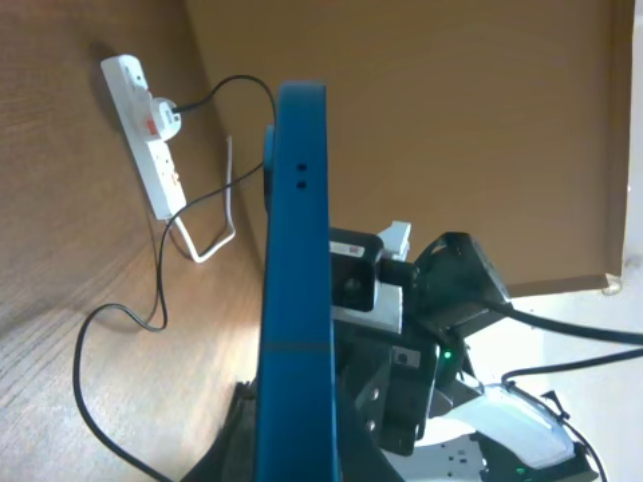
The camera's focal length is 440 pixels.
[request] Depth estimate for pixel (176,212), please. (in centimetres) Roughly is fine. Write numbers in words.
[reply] Fifty-nine centimetres
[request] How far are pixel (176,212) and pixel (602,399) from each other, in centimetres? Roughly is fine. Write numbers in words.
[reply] Three hundred seventeen centimetres
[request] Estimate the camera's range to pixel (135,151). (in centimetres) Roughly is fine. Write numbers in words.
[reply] Fifty-four centimetres
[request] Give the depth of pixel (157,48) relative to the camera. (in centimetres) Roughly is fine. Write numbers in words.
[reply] Sixty-seven centimetres
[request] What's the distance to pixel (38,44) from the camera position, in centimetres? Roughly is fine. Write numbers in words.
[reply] Forty centimetres
